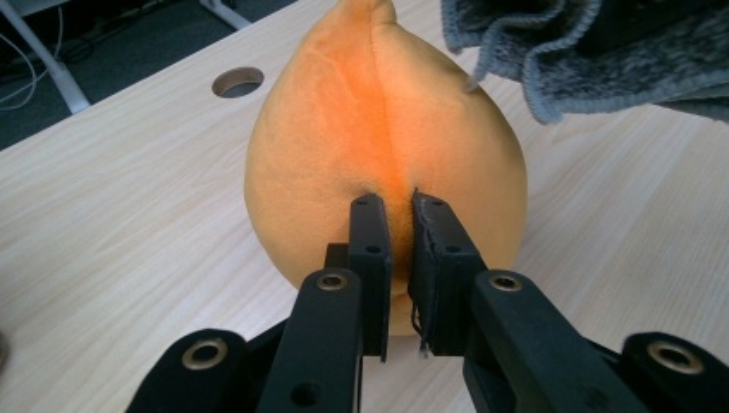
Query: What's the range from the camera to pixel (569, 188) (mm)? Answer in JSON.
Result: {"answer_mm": 247}
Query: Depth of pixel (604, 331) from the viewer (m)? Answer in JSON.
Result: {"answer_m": 0.190}
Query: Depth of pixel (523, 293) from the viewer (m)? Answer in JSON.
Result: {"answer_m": 0.070}
